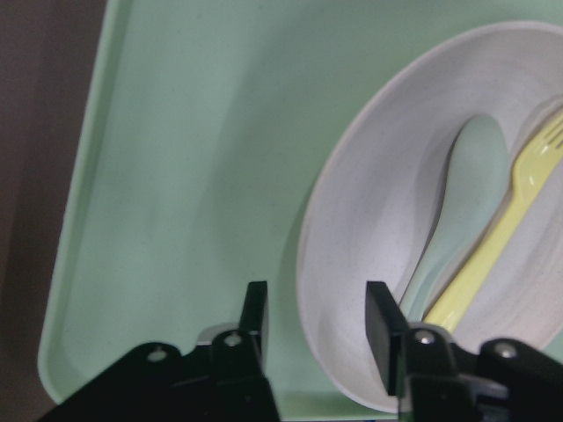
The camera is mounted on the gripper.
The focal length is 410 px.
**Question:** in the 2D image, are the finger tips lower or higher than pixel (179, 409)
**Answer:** Higher

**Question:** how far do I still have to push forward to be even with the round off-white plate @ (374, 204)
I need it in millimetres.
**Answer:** Approx. 53mm

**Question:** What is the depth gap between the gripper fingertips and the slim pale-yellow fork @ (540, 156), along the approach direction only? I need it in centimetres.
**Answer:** Approx. 8.0cm

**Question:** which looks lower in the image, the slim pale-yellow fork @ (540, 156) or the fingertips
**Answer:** The fingertips

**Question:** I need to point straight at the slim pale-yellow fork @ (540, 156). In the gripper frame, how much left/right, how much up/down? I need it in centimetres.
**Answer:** 12.4cm right / 5.3cm up

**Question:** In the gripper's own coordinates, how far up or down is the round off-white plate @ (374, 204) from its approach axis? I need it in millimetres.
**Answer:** 31mm up

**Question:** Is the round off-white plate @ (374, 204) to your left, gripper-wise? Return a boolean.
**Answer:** False

